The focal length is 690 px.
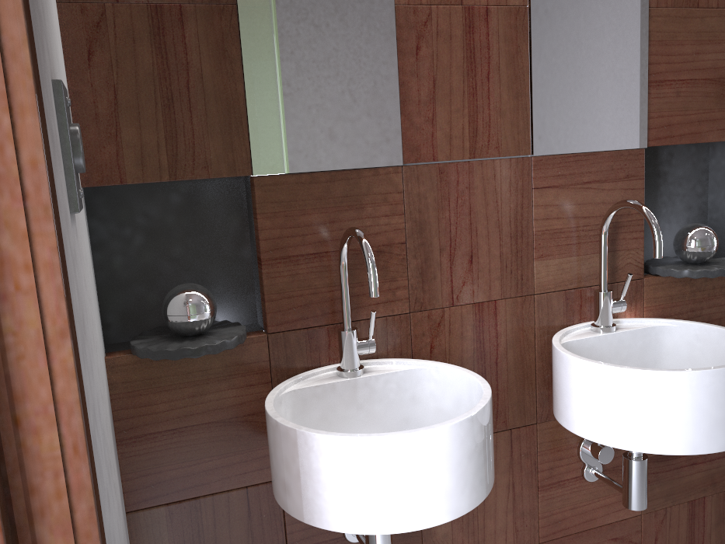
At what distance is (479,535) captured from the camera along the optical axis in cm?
164

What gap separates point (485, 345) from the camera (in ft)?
5.17

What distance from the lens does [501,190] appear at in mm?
1536

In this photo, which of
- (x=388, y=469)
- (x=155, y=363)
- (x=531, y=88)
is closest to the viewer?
(x=388, y=469)

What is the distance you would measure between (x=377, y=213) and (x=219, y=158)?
0.34m

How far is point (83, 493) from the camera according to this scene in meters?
0.67

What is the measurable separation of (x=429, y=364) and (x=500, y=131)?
53cm

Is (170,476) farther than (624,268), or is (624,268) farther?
(624,268)

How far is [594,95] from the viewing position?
1.58 m

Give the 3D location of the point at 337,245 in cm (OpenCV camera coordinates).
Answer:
(-5, -6, 142)

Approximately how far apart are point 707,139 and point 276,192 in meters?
1.10

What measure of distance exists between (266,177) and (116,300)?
15.7 inches

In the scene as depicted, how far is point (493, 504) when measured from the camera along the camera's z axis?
1.64 m

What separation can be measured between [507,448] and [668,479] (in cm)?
52

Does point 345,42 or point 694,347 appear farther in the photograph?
point 694,347

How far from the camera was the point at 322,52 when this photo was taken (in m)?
1.35

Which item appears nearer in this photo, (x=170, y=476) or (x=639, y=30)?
(x=170, y=476)

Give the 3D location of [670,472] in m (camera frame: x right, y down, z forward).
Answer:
(0.82, 0.53, 1.82)

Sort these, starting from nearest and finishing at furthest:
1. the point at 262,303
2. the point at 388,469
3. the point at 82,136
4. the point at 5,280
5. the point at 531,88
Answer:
the point at 5,280
the point at 388,469
the point at 82,136
the point at 262,303
the point at 531,88

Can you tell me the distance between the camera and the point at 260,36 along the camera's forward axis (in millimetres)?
1309

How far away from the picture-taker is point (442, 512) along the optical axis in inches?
43.7

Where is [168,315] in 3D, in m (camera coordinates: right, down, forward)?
(-0.36, 0.08, 1.29)

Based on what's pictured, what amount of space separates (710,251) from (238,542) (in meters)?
1.30
